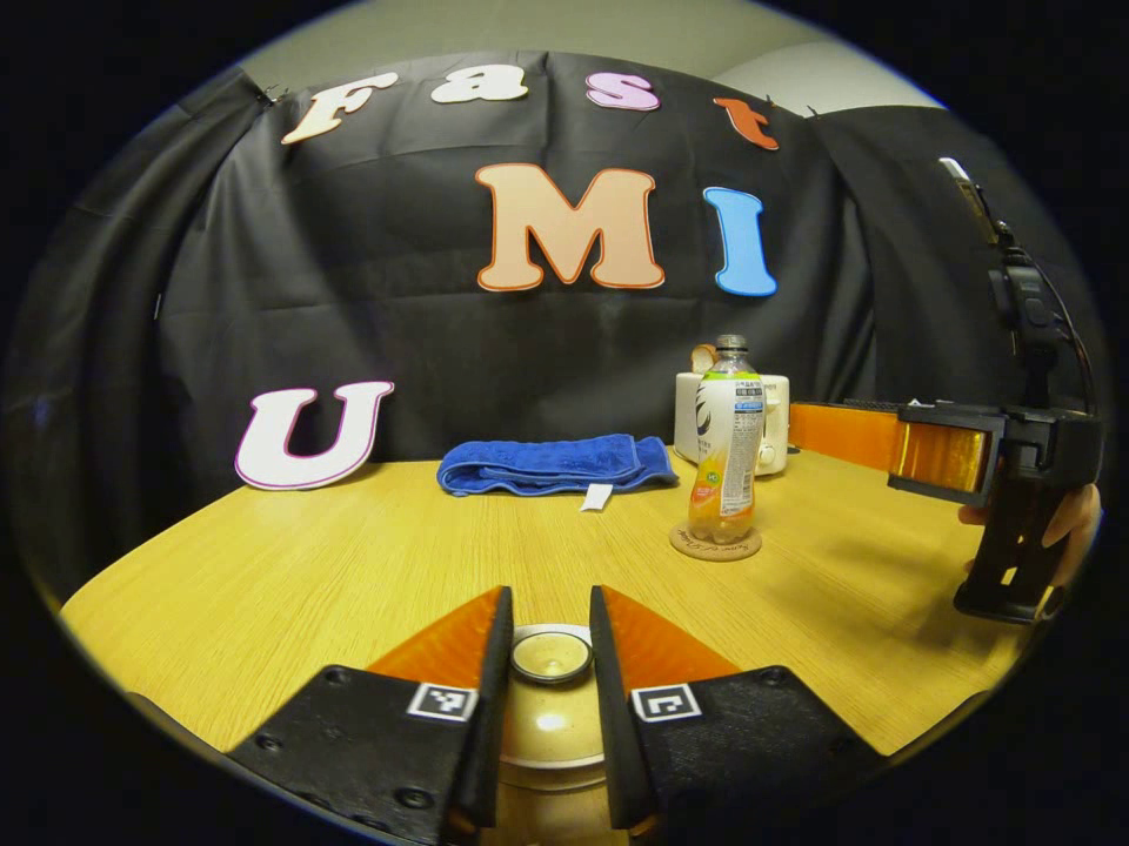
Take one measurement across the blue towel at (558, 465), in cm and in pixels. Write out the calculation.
True size ≈ 33.6 cm
Endpoints: (437, 472), (668, 459)
Apparent size = sqrt((668 - 437)^2 + (472 - 459)^2) = 231 px
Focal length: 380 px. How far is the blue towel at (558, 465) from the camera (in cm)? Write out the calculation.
Distance from the camera = focal length * true size / apparent size = 380 * 33.6 / 231 = 55.3 cm
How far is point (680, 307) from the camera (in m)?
0.65
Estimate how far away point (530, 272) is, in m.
0.60
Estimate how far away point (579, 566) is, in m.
0.28
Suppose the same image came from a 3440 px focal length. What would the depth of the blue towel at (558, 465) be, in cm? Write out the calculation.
Distance from the camera = focal length * true size / apparent size = 3440 * 33.6 / 231 = 500.4 cm
